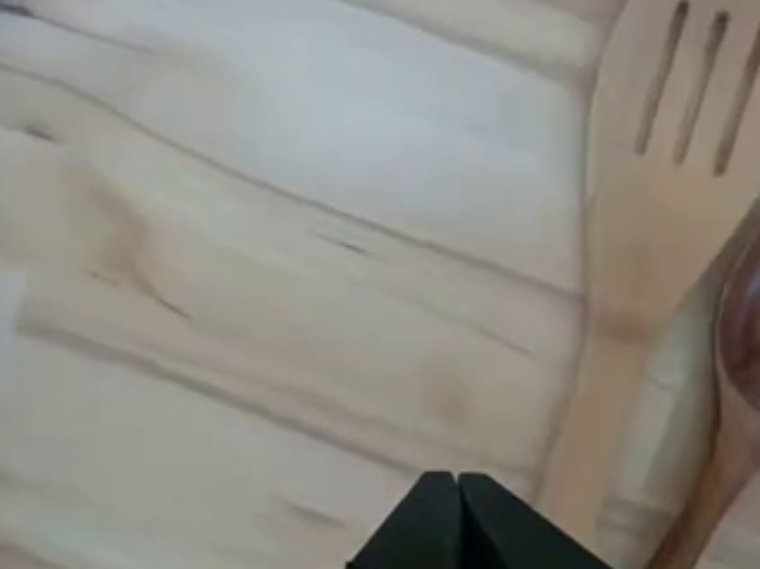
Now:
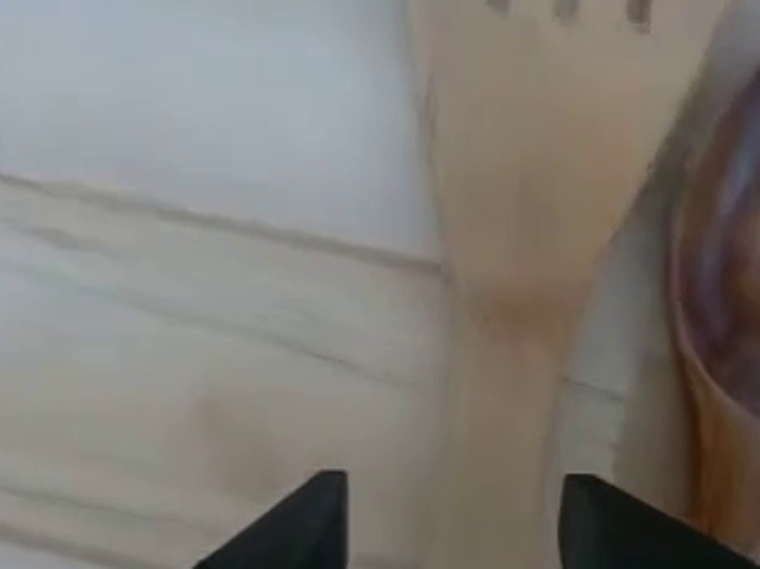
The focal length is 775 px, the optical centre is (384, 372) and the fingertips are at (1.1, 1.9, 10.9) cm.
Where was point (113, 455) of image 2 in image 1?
[371, 386]
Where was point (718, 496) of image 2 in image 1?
[724, 453]
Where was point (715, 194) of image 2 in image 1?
[747, 282]
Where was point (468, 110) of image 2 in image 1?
[613, 210]
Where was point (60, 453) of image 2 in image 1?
[339, 381]
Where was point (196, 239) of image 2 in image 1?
[440, 262]
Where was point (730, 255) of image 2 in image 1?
[751, 317]
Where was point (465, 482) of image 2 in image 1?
[577, 427]
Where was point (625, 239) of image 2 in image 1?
[694, 297]
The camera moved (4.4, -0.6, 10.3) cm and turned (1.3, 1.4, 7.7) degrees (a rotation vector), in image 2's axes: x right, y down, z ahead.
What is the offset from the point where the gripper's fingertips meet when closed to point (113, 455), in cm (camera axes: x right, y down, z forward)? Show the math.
In image 1: (371, 386)
Lens distortion: small
With the camera's turn undone = (371, 386) rotated by (-1.3, -1.4, -7.7) degrees = (355, 406)
Shift in x = 355 - 113 = 242 px
Pixels from centre = 355 - 384 = -29 px
Depth = (focal length * move right - pixels from centre * move ahead) / shift = (775 * 4.4 - (-29) * 10.3) / 242 = (3410 - (-298.7)) / 242 = 3708.7 / 242 = 15.3 cm
Right of the camera = (x - centre x) * depth / focal length = (113 - 384) * 15.3 / 775 = -5.4 cm
Down from the camera = (y - centre y) * depth / focal length = (455 - 372) * 15.3 / 775 = 1.6 cm
From the fingertips = (right, down, depth) - fingertips = (-5.4, 1.6, 15.3) - (1.1, 1.9, 10.9) = (-6.5, -0.3, 4.4) cm
Would the fingertips close on that exact spot? no
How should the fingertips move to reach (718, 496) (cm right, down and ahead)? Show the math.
In image 1: (724, 453)
Lens distortion: small
With the camera's turn undone = (724, 453) rotated by (-1.3, -1.4, -7.7) degrees = (711, 425)
Shift in y = 425 - 496 = -71 px
Pixels from centre = 425 - 372 = 53 px
Depth = (focal length * move down - pixels from centre * move ahead) / shift = (775 * (-0.6) - 53 * 10.3) / (-71) = (-465 - 545.9) / (-71) = -1010.9 / (-71) = 14.2 cm
Right of the camera = (x - centre x) * depth / focal length = (718 - 384) * 14.2 / 775 = 6.1 cm
Down from the camera = (y - centre y) * depth / focal length = (496 - 372) * 14.2 / 775 = 2.3 cm
From the fingertips = (right, down, depth) - fingertips = (6.1, 2.3, 14.2) - (1.1, 1.9, 10.9) = (5.0, 0.4, 3.3) cm
Would the fingertips close on that exact spot? no
